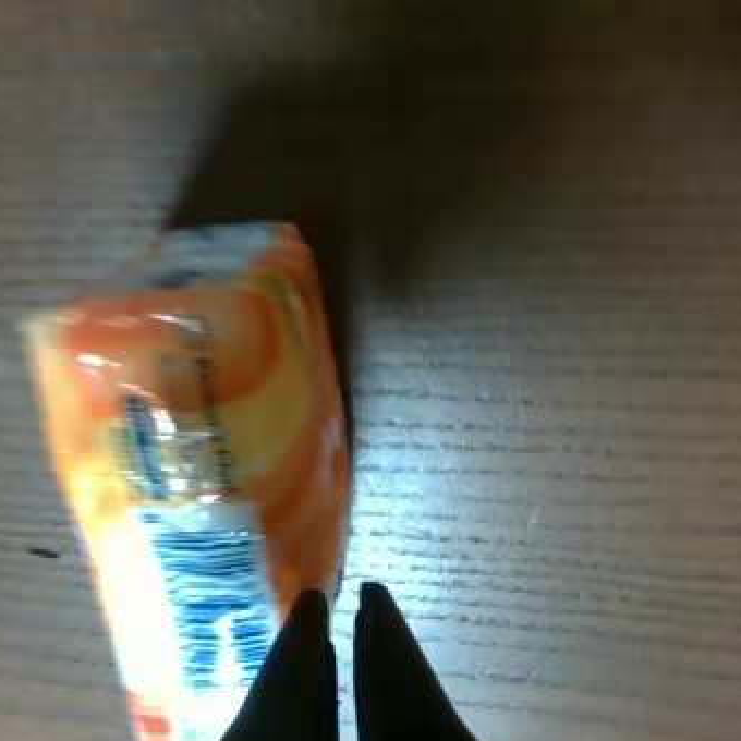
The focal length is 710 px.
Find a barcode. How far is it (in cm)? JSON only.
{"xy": [212, 556], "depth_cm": 8.8}
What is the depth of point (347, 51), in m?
0.109
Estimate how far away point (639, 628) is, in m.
0.147
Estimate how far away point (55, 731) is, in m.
0.179
